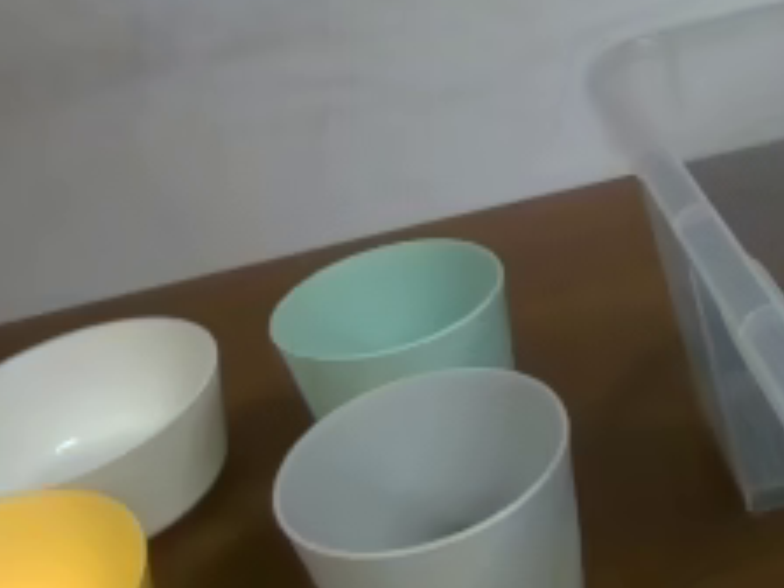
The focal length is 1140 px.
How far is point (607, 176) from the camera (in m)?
0.63
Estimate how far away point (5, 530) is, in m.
0.38
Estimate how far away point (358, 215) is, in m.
0.63
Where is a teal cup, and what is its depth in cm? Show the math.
Location: (393, 313)
Endpoints: (283, 350), (502, 290)
Span in pixels = √((502 - 283)² + (350 - 290)²) = 227 px
Physical span ≈ 7.5 cm
Distance from the camera = focal length × physical span / span in pixels = 1140 × 7.5 / 227 = 37.7 cm
